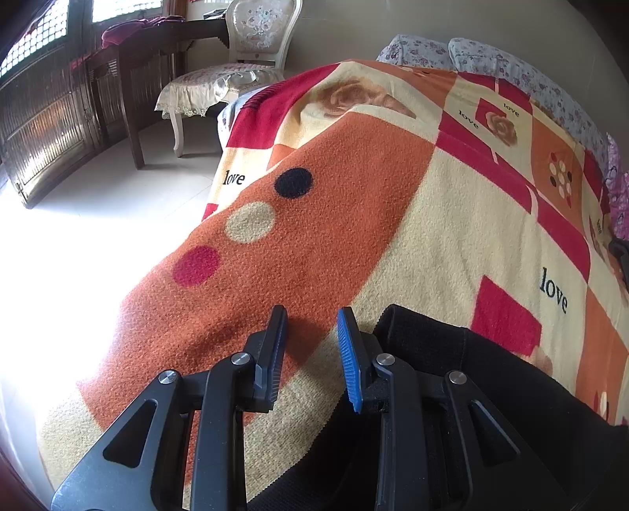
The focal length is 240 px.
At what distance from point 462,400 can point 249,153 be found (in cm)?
40.1

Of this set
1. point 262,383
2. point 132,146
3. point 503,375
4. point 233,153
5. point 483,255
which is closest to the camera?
point 262,383

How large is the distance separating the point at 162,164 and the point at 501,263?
1.441 meters

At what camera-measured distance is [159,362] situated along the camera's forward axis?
0.097 metres

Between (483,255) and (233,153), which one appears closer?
(483,255)

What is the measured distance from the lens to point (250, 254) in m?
0.148

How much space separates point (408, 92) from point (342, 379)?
0.487 meters

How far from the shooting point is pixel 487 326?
0.439ft

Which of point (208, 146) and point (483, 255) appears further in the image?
point (208, 146)

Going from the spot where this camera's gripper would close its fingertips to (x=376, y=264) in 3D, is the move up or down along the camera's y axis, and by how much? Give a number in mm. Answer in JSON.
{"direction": "up", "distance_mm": 30}

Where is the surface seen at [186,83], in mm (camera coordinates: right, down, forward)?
(-546, -755, 751)

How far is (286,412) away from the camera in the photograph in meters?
0.096

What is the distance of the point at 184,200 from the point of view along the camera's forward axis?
0.942 meters

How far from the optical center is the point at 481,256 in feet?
0.530

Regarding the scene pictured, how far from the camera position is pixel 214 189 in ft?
1.251

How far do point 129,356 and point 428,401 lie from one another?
0.141m

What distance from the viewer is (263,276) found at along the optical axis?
5.48 inches

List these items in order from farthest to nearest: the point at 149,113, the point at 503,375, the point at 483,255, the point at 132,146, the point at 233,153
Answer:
the point at 149,113, the point at 132,146, the point at 233,153, the point at 483,255, the point at 503,375

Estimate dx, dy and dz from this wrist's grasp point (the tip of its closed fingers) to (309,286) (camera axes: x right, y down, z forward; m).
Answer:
(-0.001, -0.018, 0.010)

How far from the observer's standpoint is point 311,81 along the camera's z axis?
1.254 feet

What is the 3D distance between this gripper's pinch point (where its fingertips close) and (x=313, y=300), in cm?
1.1

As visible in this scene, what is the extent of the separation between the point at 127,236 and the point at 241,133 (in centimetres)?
80.0

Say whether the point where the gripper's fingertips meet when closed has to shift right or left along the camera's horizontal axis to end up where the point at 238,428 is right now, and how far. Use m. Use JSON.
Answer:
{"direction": "left", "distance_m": 0.021}

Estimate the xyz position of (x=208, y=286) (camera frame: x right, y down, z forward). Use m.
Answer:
(-0.060, 0.017, 0.131)

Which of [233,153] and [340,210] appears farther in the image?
[233,153]

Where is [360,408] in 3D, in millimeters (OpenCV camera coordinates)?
(16, 49, 67)

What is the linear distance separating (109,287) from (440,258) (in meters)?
0.999
